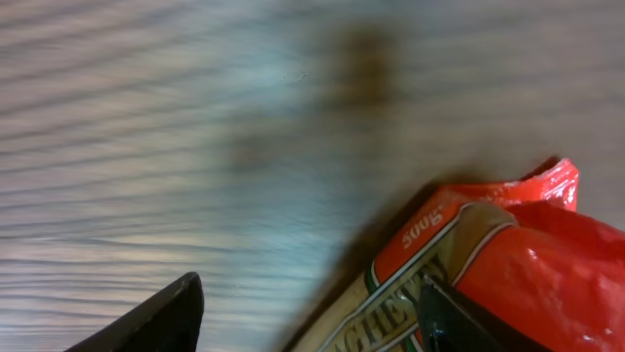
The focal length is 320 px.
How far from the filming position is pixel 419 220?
0.116 meters

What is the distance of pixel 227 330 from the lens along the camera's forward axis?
15.4cm

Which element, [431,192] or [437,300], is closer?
[437,300]

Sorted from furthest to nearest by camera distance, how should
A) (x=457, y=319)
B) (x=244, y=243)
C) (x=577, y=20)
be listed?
(x=244, y=243), (x=577, y=20), (x=457, y=319)

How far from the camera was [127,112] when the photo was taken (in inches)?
4.45

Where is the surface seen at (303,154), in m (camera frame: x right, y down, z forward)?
(-0.002, -0.007, 0.116)

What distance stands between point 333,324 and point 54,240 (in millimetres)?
127

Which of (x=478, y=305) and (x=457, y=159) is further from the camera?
(x=457, y=159)

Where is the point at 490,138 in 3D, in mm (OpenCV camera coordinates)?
(63, -13, 110)

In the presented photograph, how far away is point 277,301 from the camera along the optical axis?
145 mm

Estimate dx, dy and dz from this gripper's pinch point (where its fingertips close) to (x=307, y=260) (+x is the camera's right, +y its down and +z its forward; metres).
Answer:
(-0.001, 0.002, 0.040)

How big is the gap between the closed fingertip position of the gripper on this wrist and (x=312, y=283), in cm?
4.6

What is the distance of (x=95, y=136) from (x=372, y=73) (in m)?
0.103

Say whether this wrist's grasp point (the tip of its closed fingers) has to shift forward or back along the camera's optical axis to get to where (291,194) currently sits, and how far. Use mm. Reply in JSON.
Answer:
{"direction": "forward", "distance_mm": 28}

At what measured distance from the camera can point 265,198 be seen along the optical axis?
124 mm

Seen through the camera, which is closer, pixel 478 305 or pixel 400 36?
pixel 478 305

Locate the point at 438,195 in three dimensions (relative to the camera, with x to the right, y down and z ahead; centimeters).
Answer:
(4.7, 0.7, 11.4)

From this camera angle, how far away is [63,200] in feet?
0.424

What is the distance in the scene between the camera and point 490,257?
8.8cm

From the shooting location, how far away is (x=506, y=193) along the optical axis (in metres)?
0.113

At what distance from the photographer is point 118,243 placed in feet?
0.447

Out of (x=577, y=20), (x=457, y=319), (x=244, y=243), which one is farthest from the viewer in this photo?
(x=244, y=243)

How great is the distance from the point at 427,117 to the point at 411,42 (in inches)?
0.99

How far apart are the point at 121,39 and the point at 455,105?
11.3 centimetres

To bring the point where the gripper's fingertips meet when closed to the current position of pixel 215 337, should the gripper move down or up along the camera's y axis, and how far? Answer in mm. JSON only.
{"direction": "down", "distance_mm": 46}

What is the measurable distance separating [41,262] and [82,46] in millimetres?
102
